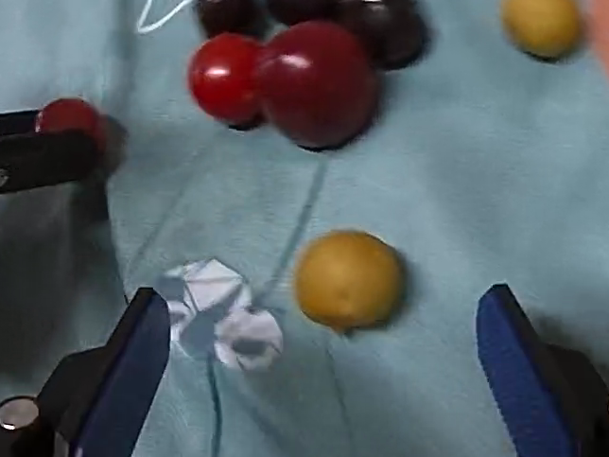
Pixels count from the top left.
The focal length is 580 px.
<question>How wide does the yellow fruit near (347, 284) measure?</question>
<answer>About 28 mm.</answer>
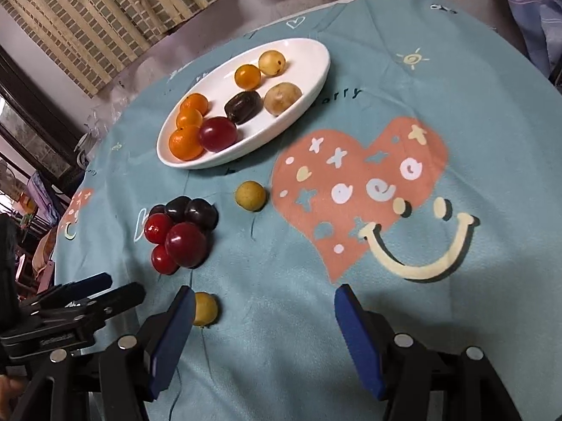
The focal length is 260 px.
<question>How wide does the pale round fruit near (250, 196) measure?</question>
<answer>About 27 mm.</answer>
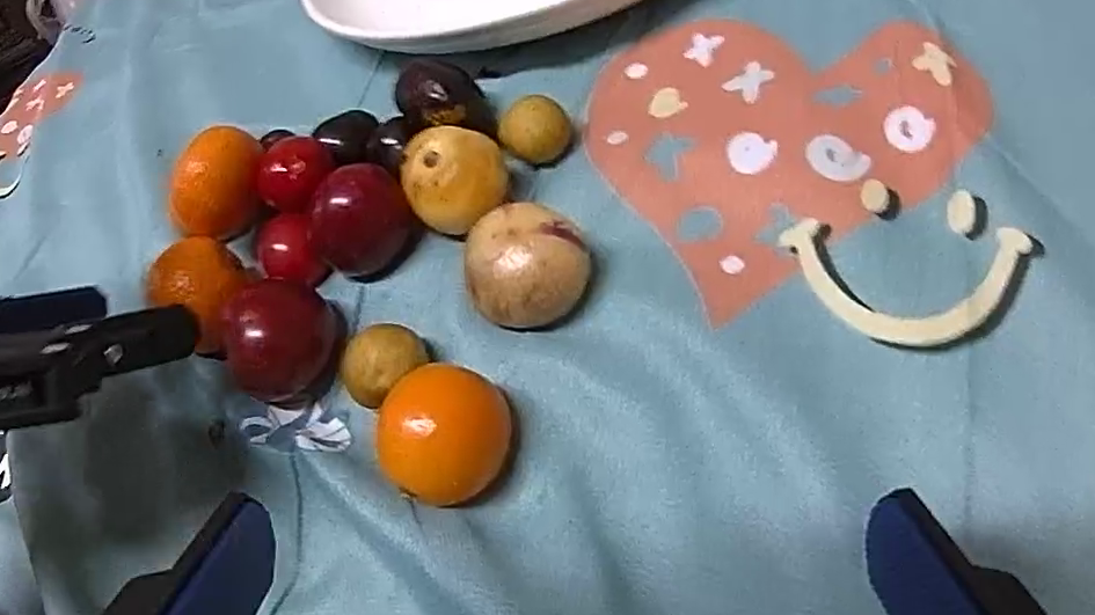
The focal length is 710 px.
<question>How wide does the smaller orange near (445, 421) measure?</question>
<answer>About 37 mm.</answer>
